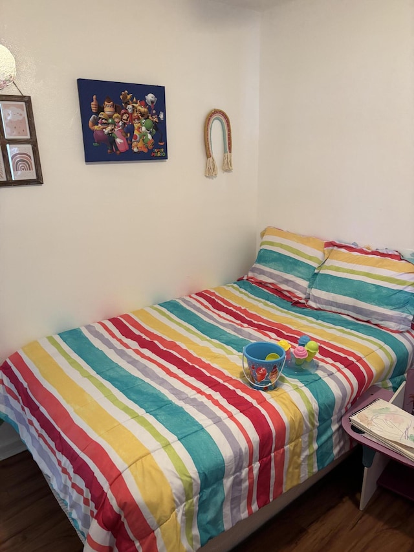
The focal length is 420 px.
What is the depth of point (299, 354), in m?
1.815
